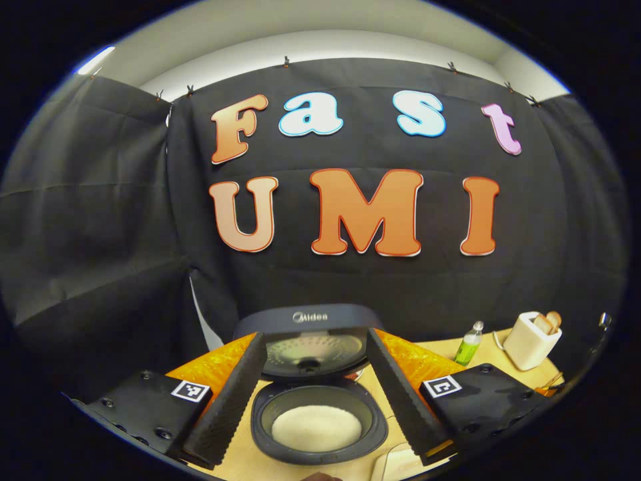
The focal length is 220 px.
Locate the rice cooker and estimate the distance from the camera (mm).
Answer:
[316,401], 322 mm

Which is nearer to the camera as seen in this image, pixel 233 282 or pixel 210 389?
pixel 210 389

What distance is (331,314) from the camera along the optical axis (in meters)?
0.228

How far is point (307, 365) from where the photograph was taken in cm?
31.1

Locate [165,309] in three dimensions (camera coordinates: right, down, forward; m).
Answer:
(-0.671, 0.341, 0.706)

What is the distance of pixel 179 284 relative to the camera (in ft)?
2.680

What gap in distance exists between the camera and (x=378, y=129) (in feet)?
2.018

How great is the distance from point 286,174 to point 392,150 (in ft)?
1.226

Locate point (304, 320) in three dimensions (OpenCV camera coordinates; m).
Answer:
(-0.017, 0.100, 0.221)

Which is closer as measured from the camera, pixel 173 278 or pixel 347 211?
pixel 347 211

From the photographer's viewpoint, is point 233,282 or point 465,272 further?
point 233,282

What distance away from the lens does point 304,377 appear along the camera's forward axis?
1.061 ft

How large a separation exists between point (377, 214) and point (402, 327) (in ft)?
1.524

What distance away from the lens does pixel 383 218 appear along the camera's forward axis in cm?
65.0

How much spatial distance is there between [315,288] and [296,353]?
45.9 cm

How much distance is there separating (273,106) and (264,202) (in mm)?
459

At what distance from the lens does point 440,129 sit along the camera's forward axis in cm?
56.1

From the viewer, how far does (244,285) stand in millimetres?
854
